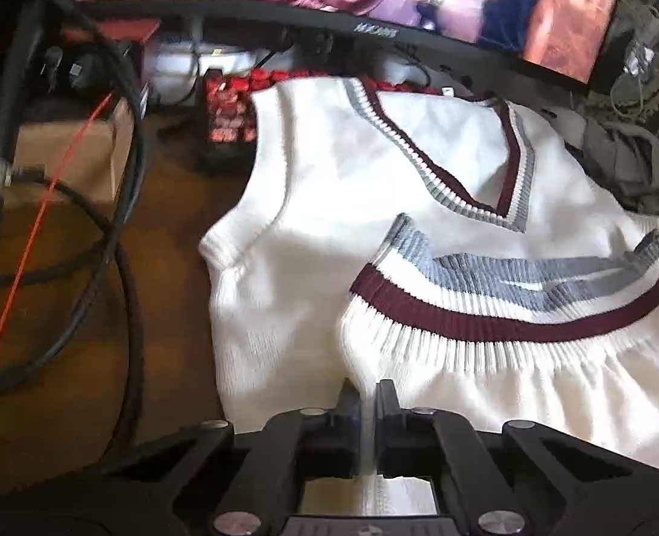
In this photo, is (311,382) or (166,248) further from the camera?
(166,248)

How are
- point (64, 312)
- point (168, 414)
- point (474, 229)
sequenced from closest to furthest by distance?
point (168, 414) → point (64, 312) → point (474, 229)

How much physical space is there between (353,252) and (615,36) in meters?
0.539

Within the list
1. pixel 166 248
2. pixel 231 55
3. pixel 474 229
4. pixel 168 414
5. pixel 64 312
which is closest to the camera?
pixel 168 414

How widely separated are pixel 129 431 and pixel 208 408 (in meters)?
0.033

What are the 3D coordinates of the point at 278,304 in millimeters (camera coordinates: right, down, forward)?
(-22, 16, 195)

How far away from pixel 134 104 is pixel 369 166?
15.8cm

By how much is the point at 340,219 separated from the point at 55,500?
221 millimetres

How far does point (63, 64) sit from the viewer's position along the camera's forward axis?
23.4 cm

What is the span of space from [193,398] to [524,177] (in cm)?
31.2

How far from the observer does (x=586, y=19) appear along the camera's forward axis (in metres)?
0.419

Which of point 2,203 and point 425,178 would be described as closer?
point 2,203

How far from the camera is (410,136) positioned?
338 mm

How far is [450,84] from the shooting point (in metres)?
0.516

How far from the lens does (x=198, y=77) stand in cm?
37.1

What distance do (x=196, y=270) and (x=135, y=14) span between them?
0.869 ft

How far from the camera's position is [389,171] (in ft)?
0.987

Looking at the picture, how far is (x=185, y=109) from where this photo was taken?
14.99 inches

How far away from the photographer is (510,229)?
304 mm

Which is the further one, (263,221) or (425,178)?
(425,178)

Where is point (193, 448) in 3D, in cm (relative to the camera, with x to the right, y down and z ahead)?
(-2.8, 3.6, 8.3)

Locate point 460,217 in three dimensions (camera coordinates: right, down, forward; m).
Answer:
(0.090, -0.035, 0.300)

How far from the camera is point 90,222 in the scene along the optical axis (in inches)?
9.11
